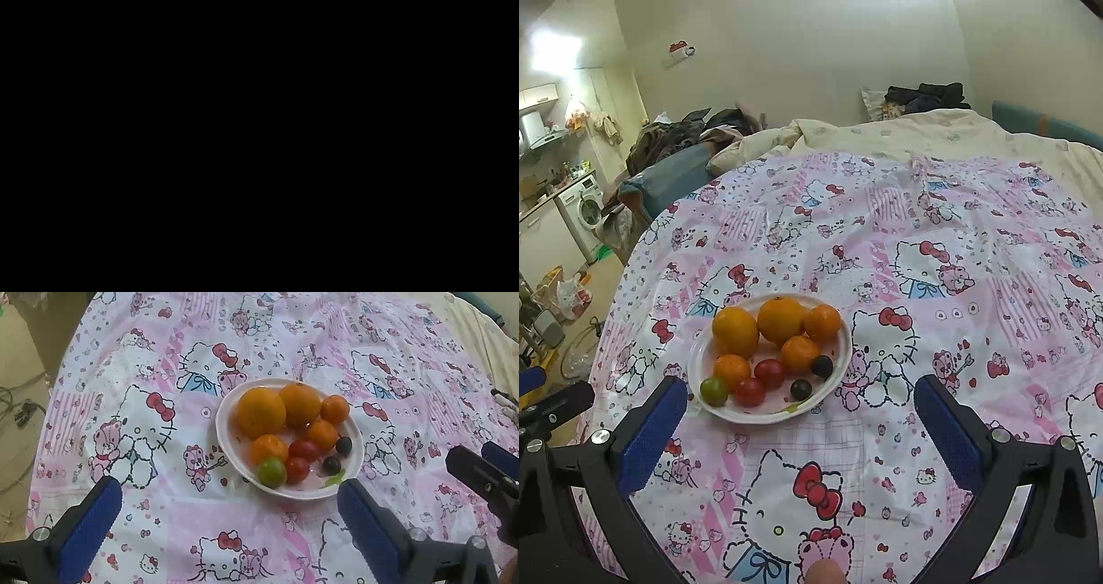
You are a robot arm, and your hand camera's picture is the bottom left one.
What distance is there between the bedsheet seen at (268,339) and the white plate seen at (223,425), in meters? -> 0.221 meters
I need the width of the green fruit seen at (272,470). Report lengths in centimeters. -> 3.1 centimeters
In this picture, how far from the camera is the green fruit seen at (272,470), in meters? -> 0.251 meters
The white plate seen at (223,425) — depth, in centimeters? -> 30.7 centimeters
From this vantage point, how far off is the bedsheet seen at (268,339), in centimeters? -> 45.3 centimeters
